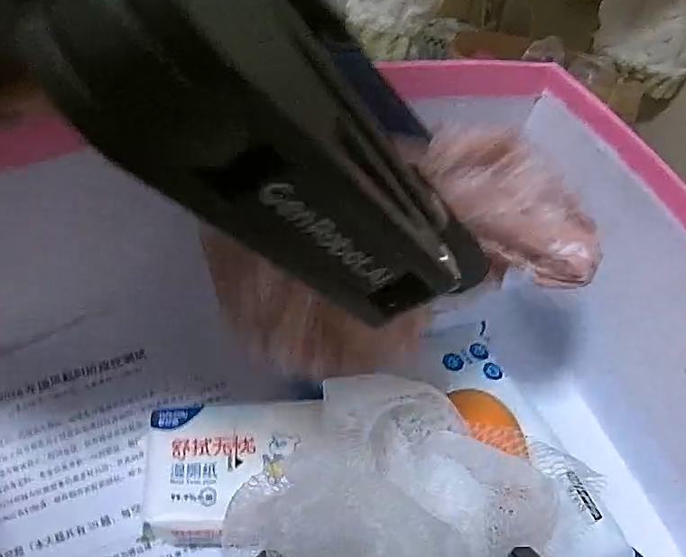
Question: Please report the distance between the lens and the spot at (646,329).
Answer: The spot at (646,329) sits about 23.0 centimeters away.

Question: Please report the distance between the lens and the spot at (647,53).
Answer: The spot at (647,53) sits about 96.2 centimeters away.

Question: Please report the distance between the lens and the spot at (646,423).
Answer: The spot at (646,423) sits about 23.6 centimeters away.

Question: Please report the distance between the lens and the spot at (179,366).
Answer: The spot at (179,366) sits about 24.9 centimeters away.

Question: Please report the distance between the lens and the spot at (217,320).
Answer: The spot at (217,320) sits about 26.5 centimeters away.

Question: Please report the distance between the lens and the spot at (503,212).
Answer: The spot at (503,212) sits about 17.8 centimeters away.

